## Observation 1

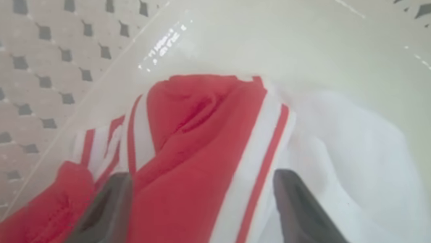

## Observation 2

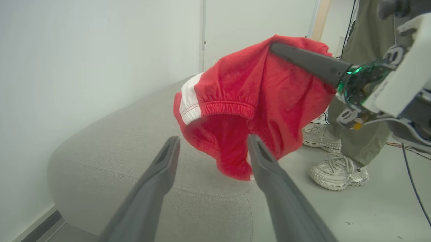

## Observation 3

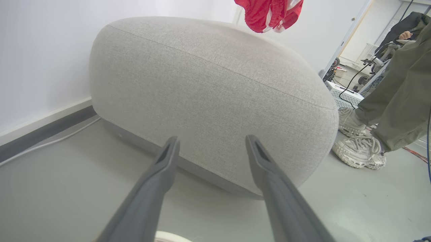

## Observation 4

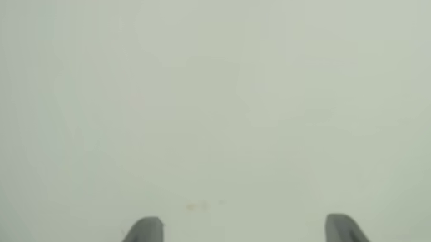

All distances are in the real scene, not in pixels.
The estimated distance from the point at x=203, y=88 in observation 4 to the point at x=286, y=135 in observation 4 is 0.144 meters.
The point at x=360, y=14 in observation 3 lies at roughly 1.234 meters from the camera.
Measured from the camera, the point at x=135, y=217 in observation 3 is 0.055 meters away.
